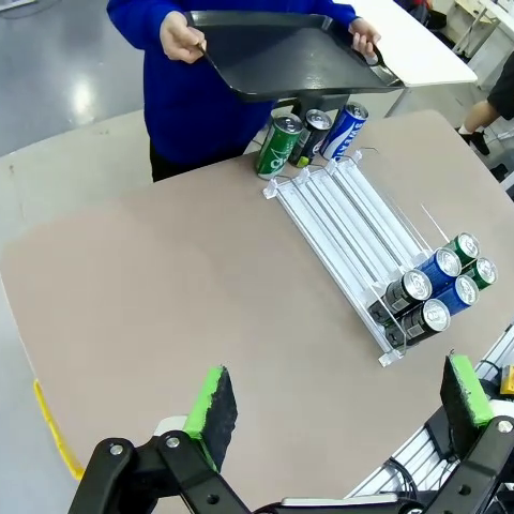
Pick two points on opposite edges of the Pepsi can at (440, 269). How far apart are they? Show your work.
Actual span ≈ 5.2 cm
Opposite edges: (429, 257), (451, 281)
Span in pixels = √((451 - 429)² + (281 - 257)²) = 33 px
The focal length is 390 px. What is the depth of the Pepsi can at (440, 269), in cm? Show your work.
Distance = focal length × actual span / span in pixels = 390 × 5.2 / 33 = 61.5 cm
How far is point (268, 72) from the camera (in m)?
0.613
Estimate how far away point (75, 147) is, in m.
1.539
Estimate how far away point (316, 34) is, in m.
0.769
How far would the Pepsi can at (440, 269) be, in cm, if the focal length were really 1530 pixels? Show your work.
Distance = focal length × actual span / span in pixels = 1530 × 5.2 / 33 = 241.1 cm
